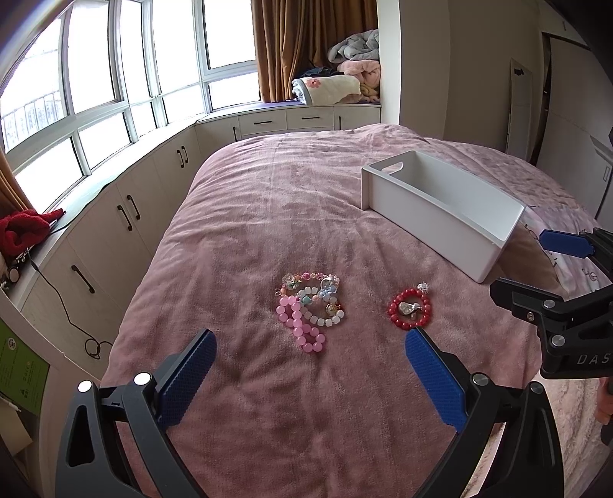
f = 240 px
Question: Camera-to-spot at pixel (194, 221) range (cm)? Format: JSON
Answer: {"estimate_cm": 45.7}

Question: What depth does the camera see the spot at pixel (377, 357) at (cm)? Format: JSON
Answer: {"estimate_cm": 25.7}

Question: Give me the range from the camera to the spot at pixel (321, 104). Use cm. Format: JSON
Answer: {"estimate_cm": 140.5}

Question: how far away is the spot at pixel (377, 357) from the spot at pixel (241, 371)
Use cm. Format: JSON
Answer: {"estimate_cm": 16.4}

